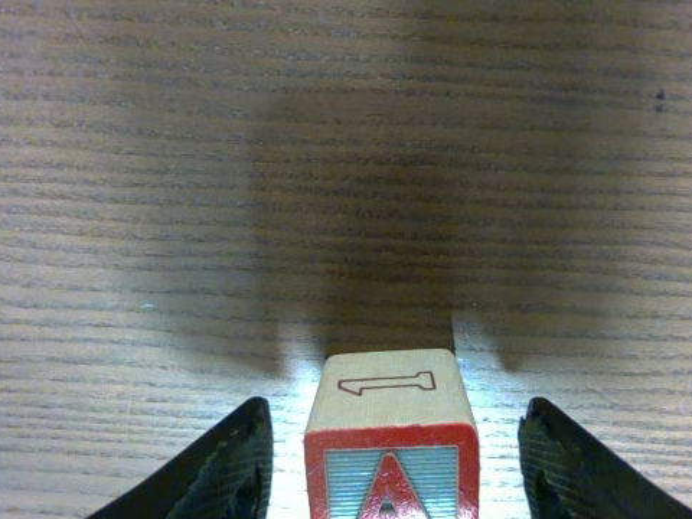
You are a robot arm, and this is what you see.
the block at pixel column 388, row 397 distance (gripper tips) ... 1.2cm
